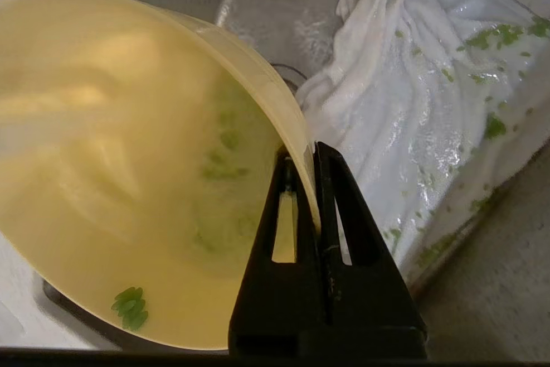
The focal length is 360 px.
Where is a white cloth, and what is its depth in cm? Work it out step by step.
Position in the image: (436, 108)
Edge pixels: (339, 30), (509, 177)
Size in pixels = √((509 - 339)² + (177 - 30)²) = 225 px
Real size ≈ 23.3 cm
Depth = focal length × real size / size in pixels = 360 × 23.3 / 225 = 37.3 cm
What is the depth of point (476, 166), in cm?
37.7
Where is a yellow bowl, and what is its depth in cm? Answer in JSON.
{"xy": [124, 207], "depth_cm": 18.3}
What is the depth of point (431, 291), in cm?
44.2
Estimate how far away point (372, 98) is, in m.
0.39
